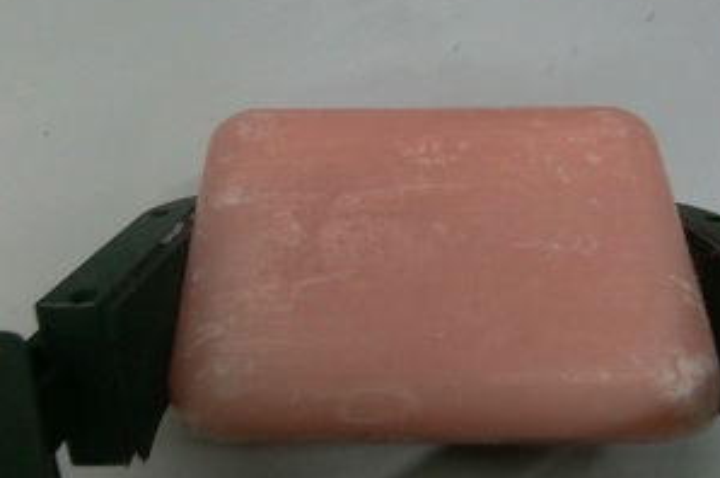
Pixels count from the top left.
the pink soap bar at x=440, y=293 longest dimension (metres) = 0.07
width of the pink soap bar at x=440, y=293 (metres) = 0.05
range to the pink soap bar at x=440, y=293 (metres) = 0.07
